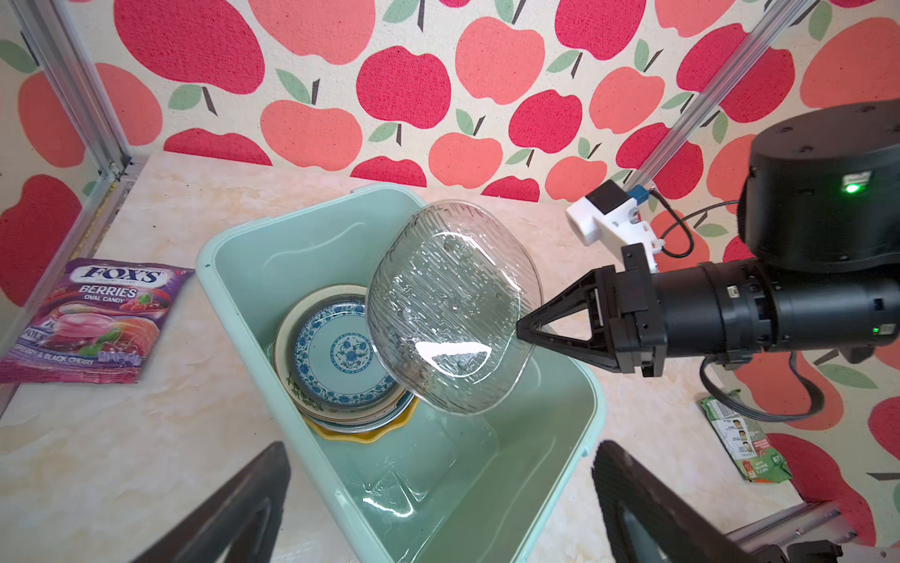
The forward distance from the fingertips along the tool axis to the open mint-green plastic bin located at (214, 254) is 20.1 cm.
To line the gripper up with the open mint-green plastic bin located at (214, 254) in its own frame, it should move 20.1 cm to the left and 2.2 cm down.
